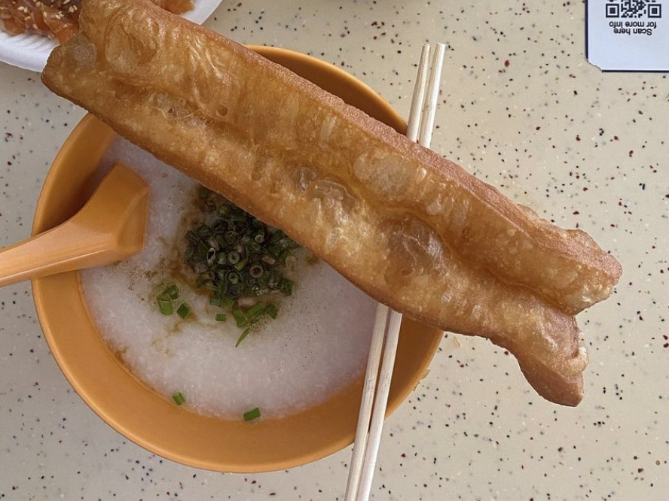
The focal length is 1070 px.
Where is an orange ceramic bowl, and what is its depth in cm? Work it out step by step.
Position in the image: (157, 408)
Edges: (63, 144), (300, 464)
Span in the image = sqrt((300 - 63)**2 + (464 - 144)**2) = 398 px
Physical span ~ 18.3 cm
Depth = focal length * physical span / span in the image = 1070 * 18.3 / 398 = 49.2 cm
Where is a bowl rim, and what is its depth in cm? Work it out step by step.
Position in the image: (135, 432)
Edges: (202, 466), (251, 45)
Span in the image = sqrt((251 - 202)**2 + (466 - 45)**2) = 424 px
Physical span ~ 19.1 cm
Depth = focal length * physical span / span in the image = 1070 * 19.1 / 424 = 48.2 cm
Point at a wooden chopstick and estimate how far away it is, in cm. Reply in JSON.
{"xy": [386, 317], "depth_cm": 47.6}
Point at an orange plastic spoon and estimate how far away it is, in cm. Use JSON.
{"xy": [46, 249], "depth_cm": 46.8}
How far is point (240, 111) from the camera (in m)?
0.424
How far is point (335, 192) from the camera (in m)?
0.420
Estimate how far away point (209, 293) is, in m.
0.515
